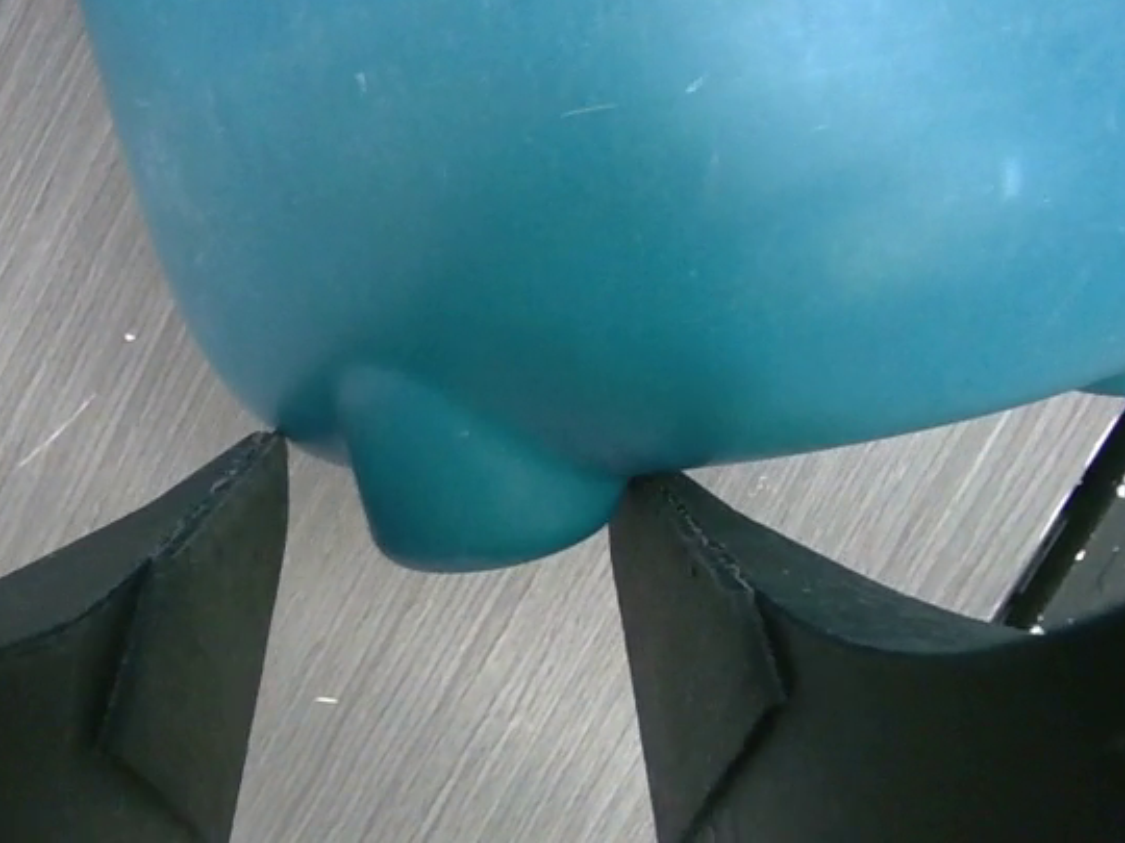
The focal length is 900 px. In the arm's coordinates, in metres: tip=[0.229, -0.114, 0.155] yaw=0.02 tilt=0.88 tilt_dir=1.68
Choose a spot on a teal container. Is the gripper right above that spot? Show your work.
Teal container: at (684, 155)
Spot straight below the gripper: (444, 457)
Error right in the picture ≈ 0.032 m
Error up in the picture ≈ 0.037 m
Picture right, in the arm's axes = (cos(yaw), sin(yaw)) = (cos(0.02), sin(0.02)) = (1.000, 0.020)
Picture up, in the arm's axes = (-sin(yaw), cos(yaw)) = (-0.020, 1.000)
Move = error right × picture right + error up × picture up = 0.032 × (1.000, 0.020) + 0.037 × (-0.020, 1.000) = (0.031, 0.038) m
New position = tip + move = (0.229, -0.114) + (0.031, 0.038) = (0.260, -0.076) m
Length of the move = √(0.031² + 0.038²) = 0.049 m
Lined up (within 0.02 m)? 0.049 ≥ 0.02, so no
